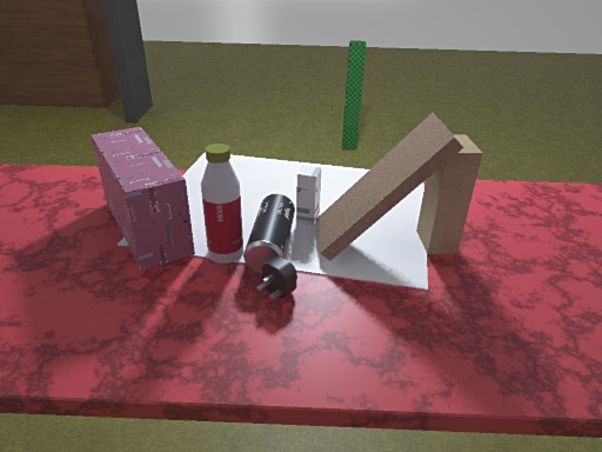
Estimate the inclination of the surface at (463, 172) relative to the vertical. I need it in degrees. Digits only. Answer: 0
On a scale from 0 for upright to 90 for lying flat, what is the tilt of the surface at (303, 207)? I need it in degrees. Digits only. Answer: 0
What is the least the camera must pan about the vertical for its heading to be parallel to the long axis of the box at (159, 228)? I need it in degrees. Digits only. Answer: 32
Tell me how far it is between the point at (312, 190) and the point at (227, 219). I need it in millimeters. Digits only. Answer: 148
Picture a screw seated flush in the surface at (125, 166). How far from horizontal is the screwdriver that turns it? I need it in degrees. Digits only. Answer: 90
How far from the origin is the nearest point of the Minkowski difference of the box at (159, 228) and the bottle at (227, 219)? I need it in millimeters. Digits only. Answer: 17
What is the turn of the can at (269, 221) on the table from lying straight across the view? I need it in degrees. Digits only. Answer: 84
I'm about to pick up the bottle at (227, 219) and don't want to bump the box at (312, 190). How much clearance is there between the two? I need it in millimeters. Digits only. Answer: 102
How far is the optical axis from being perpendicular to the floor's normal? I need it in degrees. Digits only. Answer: 33
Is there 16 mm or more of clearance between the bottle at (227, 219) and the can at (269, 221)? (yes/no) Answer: No
